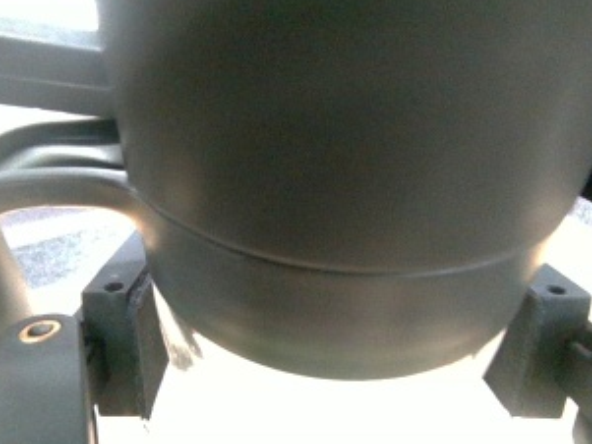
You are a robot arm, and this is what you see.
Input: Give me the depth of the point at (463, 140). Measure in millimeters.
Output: 47mm
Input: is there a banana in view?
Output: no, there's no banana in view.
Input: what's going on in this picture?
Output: a close-up from the gripper's camera shows a big dark mug-like object with a handle on its left, sitting between two dark gripper fingers over a very bright surface.
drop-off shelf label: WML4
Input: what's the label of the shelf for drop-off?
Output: it's WML4
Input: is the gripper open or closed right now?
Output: it's open, with its fingers spread wide apart.
